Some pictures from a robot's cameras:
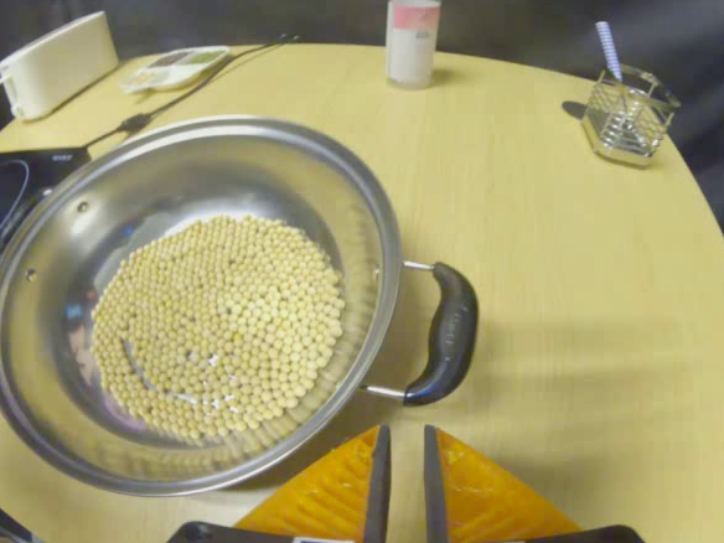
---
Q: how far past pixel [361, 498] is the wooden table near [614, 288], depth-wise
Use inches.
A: Approximately 6.5 inches.
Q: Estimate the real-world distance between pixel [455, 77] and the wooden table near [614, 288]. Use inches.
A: Approximately 15.8 inches.
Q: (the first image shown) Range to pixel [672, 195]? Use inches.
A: Approximately 12.9 inches.
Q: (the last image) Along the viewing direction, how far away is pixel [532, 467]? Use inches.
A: Approximately 7.3 inches.
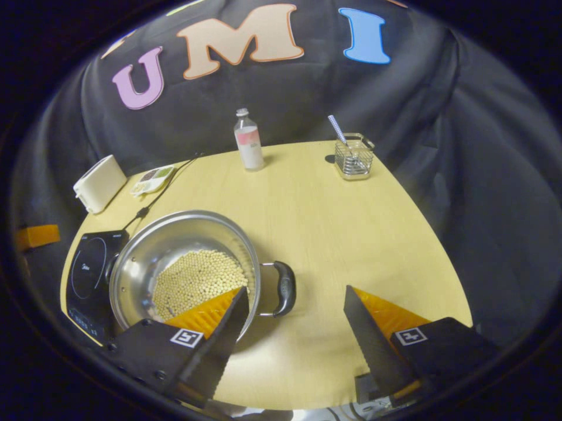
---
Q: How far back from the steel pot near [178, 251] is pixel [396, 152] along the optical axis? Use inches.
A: Approximately 13.1 inches.
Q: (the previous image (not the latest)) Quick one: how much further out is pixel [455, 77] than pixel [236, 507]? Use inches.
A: Approximately 12.1 inches.
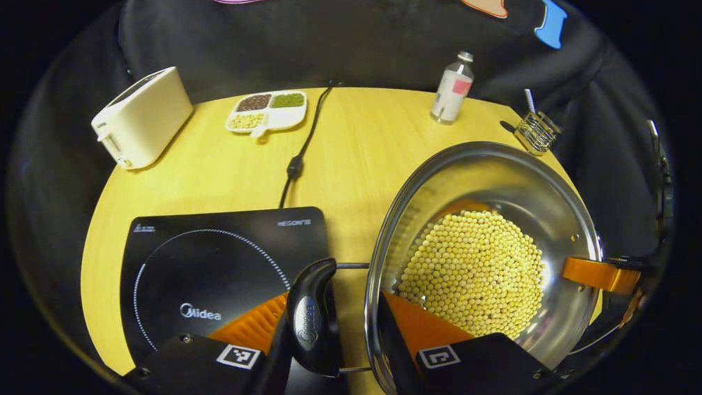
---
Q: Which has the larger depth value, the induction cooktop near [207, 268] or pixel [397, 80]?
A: Pixel [397, 80].
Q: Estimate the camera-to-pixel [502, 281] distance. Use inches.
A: Approximately 7.0 inches.
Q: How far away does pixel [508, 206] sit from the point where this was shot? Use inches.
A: Approximately 8.4 inches.
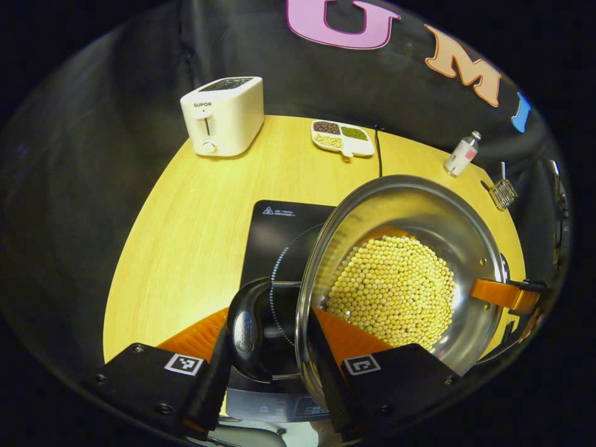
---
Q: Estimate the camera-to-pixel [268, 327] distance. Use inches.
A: Approximately 6.3 inches.
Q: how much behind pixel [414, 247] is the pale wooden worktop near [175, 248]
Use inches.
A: Approximately 1.6 inches.
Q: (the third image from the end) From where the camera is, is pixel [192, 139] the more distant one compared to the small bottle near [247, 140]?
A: Yes.
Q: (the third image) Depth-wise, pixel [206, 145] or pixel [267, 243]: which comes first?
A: Pixel [267, 243].
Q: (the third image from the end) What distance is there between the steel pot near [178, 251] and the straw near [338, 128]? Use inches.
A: Approximately 18.7 inches.
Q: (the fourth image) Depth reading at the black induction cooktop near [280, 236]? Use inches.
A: Approximately 9.2 inches.
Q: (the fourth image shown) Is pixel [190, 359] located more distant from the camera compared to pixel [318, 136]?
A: No.
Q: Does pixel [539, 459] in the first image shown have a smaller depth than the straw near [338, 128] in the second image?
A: Yes.
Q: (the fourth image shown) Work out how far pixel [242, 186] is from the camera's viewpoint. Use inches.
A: Approximately 13.8 inches.
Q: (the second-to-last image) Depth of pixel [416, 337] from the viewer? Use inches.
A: Approximately 3.0 inches.
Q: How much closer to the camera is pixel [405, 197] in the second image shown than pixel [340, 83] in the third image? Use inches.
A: 5.2 inches.
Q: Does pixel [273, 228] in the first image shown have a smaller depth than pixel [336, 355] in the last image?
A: No.
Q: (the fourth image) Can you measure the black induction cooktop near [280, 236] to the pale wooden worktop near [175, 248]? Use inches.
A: Approximately 7.0 inches.
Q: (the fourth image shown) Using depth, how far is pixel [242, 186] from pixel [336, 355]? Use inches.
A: Approximately 13.3 inches.
